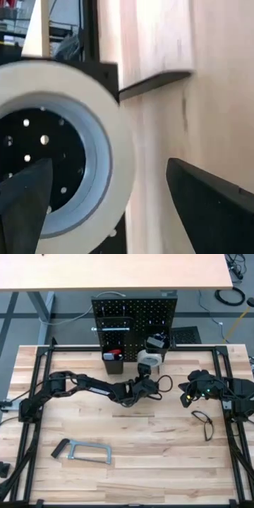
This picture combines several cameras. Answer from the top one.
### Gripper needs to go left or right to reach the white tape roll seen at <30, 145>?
Left

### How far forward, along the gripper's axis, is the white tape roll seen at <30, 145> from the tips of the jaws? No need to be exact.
3 centimeters

